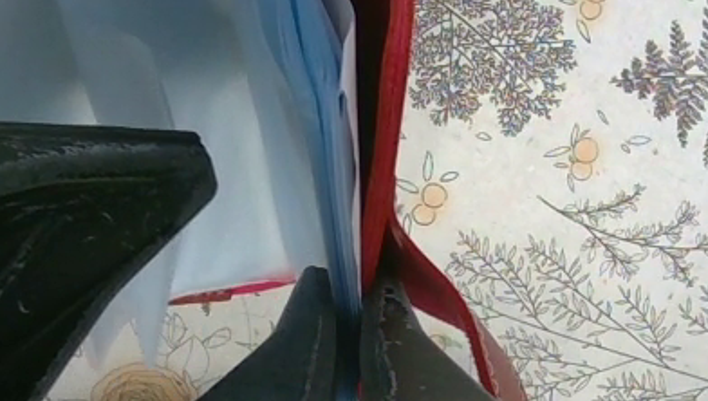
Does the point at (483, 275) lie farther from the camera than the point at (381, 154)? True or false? true
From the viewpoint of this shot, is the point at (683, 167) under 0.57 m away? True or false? true
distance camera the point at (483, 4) 0.28 m
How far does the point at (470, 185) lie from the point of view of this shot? 0.29 m
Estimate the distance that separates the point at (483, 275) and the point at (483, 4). 0.10 m
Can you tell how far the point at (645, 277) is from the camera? 0.31 m
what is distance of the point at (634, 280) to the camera 0.31 m
